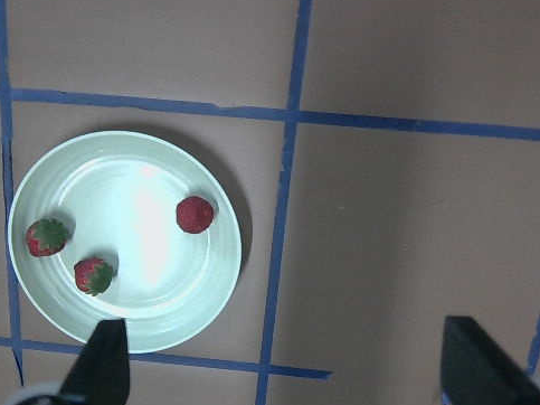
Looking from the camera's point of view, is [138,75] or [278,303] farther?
[278,303]

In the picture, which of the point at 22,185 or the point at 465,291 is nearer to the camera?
the point at 22,185

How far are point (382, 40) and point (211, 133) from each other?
15.2cm

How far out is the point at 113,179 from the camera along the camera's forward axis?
0.434m

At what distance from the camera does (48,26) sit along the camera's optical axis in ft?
1.338

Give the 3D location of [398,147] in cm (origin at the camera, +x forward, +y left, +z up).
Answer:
(42.7, -10.3, 4.5)

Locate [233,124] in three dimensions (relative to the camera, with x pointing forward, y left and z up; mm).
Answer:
(425, 30, 63)

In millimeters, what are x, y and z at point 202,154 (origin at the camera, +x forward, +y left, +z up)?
(432, 56, 39)

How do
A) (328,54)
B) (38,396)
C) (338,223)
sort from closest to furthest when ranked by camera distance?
(38,396) < (328,54) < (338,223)

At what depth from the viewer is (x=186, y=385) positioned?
19.35 inches

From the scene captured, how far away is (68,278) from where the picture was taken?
1.498ft

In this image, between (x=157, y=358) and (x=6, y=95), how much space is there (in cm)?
26.8

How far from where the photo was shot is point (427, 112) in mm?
419

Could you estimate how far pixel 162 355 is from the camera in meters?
0.484

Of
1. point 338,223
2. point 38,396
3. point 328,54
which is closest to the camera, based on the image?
point 38,396

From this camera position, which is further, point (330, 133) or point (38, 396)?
point (330, 133)

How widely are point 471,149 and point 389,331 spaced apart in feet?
0.566

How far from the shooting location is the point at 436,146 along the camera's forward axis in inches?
16.76

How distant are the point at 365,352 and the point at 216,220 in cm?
18.3

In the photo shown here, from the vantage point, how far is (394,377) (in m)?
0.483

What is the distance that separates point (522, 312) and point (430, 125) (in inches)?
7.32

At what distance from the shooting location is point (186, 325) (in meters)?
0.453

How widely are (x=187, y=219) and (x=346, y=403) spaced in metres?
0.234
